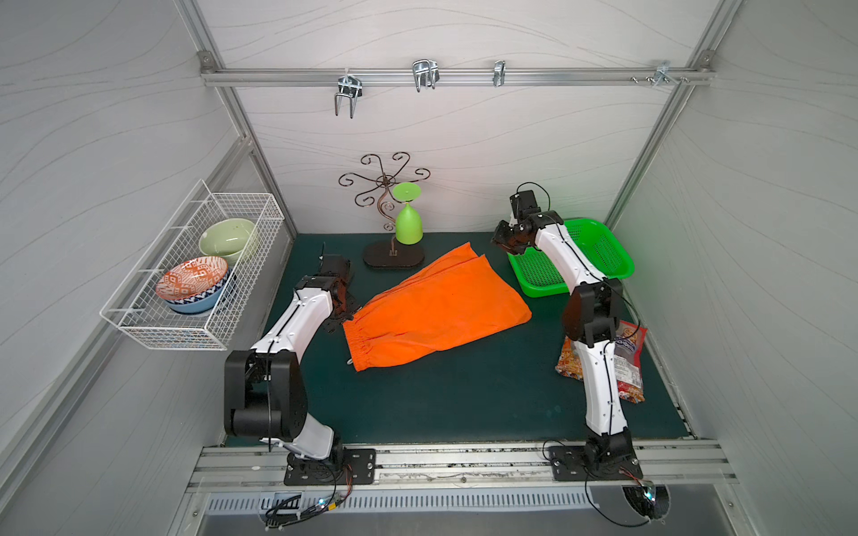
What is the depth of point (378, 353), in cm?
88.7
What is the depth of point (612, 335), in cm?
64.7
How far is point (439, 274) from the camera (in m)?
1.079
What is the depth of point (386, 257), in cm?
114.7
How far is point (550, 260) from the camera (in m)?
0.730
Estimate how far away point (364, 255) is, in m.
1.152
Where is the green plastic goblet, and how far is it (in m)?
(409, 230), 0.940 m
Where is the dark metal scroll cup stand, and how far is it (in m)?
(393, 254), 1.150 m
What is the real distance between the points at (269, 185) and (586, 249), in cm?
110.0
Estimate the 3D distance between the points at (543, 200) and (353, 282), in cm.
51.8
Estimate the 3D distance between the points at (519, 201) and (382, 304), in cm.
48.8
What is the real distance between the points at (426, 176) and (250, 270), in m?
0.499
